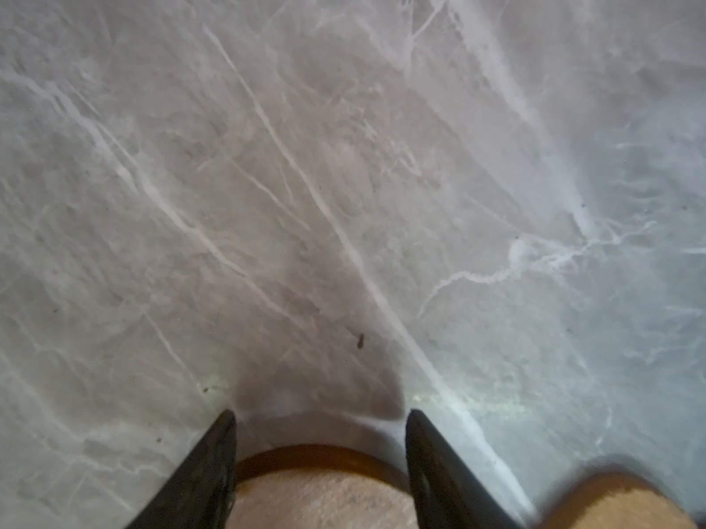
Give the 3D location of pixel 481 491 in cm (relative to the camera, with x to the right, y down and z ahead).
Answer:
(2.7, 4.5, 6.7)

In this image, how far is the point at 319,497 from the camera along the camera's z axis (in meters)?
0.103

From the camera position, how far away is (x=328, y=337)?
10.1 cm

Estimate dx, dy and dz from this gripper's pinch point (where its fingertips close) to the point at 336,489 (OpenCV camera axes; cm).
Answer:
(0.4, 2.3, 0.9)

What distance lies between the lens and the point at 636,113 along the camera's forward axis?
11.0 cm

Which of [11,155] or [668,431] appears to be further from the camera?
[668,431]

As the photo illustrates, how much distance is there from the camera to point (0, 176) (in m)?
0.084

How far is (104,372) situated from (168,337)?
0.079 ft

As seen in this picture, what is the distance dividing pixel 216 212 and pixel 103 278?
42 millimetres

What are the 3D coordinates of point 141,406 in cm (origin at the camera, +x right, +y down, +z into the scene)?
(-7.1, 4.5, 9.4)

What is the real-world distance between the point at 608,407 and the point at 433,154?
103 millimetres

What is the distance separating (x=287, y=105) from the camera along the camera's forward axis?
0.310 ft

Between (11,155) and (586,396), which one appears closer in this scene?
(11,155)

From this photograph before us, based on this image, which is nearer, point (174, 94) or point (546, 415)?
point (174, 94)

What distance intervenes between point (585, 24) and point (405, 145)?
0.232ft

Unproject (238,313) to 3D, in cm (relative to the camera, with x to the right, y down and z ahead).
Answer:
(-3.9, 1.5, 9.6)

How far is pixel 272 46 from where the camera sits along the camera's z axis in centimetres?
9.3

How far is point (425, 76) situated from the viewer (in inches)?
3.93

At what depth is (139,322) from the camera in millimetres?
92

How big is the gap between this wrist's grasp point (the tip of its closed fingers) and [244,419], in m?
0.027

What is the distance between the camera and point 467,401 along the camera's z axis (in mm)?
108

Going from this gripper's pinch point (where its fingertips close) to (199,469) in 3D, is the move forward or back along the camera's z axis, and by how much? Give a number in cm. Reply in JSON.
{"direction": "back", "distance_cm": 2.7}

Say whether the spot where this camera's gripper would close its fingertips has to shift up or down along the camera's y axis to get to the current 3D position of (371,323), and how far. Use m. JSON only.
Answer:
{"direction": "up", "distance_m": 0.030}

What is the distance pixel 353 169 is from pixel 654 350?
0.394 feet

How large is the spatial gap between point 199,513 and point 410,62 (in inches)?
5.18
